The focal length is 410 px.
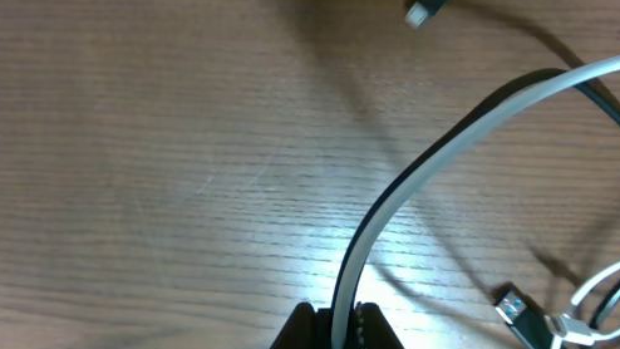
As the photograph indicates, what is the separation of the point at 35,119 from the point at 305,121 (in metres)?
0.121

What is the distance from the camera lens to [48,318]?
221mm

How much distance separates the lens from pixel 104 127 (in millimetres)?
187

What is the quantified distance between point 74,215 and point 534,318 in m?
0.228

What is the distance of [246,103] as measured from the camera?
0.178 m

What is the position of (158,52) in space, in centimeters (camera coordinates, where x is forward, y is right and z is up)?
(17.6, -6.3, 5.1)

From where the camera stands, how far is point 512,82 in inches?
6.47

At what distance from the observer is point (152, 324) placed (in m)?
0.216

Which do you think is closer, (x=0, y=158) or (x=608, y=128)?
(x=608, y=128)

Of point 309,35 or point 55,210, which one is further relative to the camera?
point 55,210

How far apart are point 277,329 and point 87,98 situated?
14.1 cm

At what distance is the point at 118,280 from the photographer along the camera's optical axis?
0.210 m

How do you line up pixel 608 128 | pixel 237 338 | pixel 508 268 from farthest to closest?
pixel 237 338 → pixel 508 268 → pixel 608 128

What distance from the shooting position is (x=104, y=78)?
7.13 inches

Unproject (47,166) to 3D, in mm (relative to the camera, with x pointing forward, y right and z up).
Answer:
(196, -121, 4)

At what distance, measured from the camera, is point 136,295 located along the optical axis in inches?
8.34

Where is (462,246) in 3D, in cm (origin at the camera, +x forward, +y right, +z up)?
(18.7, 7.2, -3.4)

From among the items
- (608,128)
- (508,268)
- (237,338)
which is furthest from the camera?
(237,338)

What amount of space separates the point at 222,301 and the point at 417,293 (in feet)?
0.320

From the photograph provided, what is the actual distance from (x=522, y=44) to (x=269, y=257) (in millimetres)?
146

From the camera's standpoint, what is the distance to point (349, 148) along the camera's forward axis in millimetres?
179

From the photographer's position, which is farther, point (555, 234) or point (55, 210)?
point (55, 210)

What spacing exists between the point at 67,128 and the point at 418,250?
17.0 centimetres
